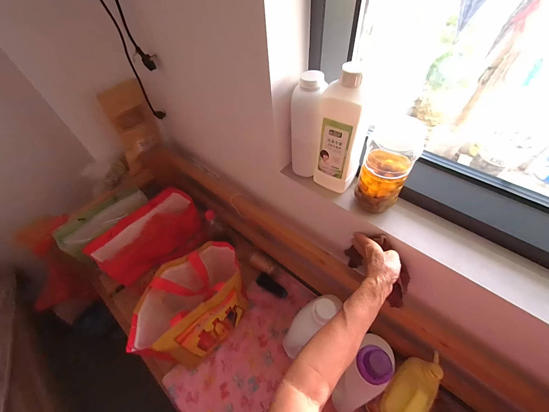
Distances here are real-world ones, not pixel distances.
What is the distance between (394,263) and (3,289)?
1.216 m

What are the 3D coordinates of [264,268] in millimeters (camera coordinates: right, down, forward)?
(-34, 222, 829)

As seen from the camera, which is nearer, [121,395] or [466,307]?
[466,307]

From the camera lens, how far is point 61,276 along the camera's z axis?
883 mm

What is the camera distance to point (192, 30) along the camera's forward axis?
599 millimetres

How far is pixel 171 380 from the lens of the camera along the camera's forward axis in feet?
2.224

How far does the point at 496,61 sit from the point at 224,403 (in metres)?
2.559

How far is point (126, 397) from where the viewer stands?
1.039 meters

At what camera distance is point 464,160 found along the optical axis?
7.575ft

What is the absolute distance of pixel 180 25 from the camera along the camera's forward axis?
1.922 feet

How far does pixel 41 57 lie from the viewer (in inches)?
23.05

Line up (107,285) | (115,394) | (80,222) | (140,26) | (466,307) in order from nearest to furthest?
1. (466,307)
2. (140,26)
3. (80,222)
4. (107,285)
5. (115,394)

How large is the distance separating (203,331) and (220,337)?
0.110 m

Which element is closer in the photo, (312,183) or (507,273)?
(507,273)

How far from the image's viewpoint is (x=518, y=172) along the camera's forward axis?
2.018 metres

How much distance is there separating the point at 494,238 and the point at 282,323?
592mm

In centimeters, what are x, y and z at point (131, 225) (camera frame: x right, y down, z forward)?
(-45.0, 6.2, 73.9)

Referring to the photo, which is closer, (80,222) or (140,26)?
(140,26)

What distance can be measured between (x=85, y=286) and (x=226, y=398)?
2.460 feet

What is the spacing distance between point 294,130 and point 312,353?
384 millimetres

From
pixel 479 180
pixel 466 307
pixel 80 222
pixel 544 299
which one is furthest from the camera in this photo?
pixel 80 222

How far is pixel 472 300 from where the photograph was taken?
18.81 inches

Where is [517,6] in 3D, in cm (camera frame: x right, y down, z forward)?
(148.6, -122.0, 143.9)
